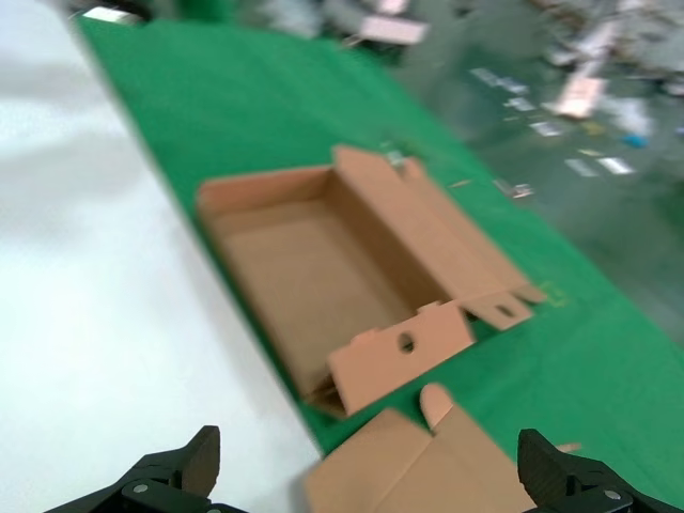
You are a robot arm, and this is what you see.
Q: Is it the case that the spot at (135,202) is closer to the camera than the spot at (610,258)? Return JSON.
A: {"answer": true}
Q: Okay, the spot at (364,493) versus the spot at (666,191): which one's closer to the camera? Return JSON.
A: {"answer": "spot at (364,493)"}
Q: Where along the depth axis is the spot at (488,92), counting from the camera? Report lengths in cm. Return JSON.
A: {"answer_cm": 351.5}
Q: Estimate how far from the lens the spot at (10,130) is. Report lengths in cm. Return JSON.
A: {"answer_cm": 44.1}
